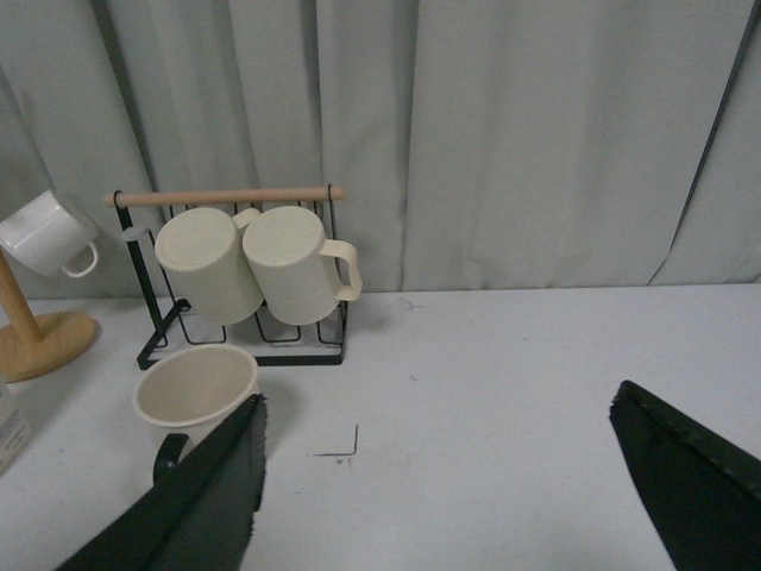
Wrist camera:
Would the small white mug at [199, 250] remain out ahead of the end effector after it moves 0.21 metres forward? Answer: Yes
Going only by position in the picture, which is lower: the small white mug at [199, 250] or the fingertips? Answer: In the picture, the fingertips appear lower than the small white mug at [199, 250].
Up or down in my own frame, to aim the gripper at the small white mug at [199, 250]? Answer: In gripper coordinates, the vertical direction toward the small white mug at [199, 250] is down.
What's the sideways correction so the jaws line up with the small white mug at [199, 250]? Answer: The lateral shift required before the jaws line up with the small white mug at [199, 250] is 0.170 metres left.
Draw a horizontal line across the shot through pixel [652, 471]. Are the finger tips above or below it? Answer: In the shot, the finger tips are above pixel [652, 471].
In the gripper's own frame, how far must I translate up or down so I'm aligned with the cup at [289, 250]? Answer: In the tool frame, the vertical correction needed to align with the cup at [289, 250] is 0.107 metres down.
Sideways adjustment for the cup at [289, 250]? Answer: Taken left-right from the claw, the cup at [289, 250] is located 0.089 metres left.
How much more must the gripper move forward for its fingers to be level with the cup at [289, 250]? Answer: Depth-wise, along the approach, the cup at [289, 250] lies in front of the fingers by 0.301 metres.
